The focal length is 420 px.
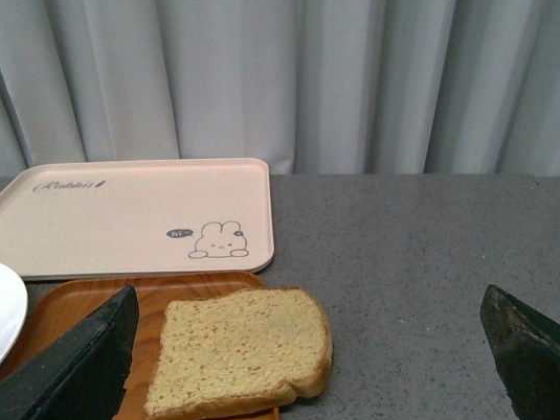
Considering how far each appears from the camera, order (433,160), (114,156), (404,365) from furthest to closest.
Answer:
(433,160) > (114,156) > (404,365)

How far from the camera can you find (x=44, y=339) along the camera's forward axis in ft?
1.200

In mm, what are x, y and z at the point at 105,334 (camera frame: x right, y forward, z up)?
(-34, 81, -24)

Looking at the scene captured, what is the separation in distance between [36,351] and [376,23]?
54.4 cm

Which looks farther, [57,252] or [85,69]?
[85,69]

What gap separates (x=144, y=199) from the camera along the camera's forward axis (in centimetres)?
57.1

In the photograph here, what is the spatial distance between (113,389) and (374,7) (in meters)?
0.562

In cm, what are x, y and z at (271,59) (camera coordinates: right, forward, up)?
(-1.2, 56.0, 20.5)

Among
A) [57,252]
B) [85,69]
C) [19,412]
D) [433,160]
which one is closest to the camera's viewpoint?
[19,412]

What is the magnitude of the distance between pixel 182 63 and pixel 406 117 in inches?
13.26

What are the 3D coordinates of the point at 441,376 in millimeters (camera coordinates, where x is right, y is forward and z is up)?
(132, 347, -137)

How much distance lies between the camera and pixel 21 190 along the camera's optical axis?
1.936ft

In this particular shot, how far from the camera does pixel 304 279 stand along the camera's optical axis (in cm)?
44.7

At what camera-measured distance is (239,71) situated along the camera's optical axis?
1.874 ft

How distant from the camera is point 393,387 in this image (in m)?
0.339

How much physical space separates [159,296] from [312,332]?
16.9cm

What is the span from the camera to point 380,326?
1.285ft

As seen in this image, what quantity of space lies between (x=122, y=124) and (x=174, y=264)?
0.259 metres

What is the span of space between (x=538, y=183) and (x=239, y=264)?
466 mm

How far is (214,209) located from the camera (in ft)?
1.817

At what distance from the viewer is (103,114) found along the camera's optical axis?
0.607m

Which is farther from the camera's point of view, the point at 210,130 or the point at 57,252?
the point at 210,130

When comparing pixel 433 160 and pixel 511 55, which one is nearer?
pixel 511 55
